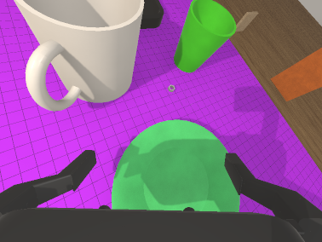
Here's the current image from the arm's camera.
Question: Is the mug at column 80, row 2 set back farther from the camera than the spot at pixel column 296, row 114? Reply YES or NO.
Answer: NO

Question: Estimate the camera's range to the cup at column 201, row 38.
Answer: 173 mm

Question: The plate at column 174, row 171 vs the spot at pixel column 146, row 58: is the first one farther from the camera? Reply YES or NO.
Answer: NO

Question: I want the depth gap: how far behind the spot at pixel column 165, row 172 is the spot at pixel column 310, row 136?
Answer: 1366 mm

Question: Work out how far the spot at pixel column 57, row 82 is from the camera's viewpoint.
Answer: 191 mm

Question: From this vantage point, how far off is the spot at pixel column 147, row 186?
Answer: 179 mm

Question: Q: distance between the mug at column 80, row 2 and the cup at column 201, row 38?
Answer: 137 mm

